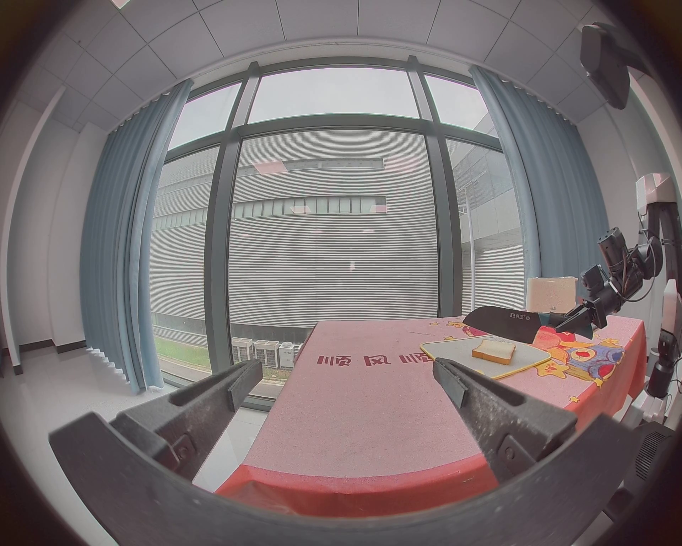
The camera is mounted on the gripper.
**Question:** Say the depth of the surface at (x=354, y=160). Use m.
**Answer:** roughly 1.141 m

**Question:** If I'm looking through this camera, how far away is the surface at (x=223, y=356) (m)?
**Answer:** roughly 1.027 m

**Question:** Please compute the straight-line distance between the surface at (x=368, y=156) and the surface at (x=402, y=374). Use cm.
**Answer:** roughly 129.5 cm

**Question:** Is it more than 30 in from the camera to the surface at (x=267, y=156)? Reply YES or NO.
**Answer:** YES

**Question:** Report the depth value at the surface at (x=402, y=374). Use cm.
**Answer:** roughly 29.1 cm

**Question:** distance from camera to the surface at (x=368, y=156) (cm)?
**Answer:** roughly 114.0 cm

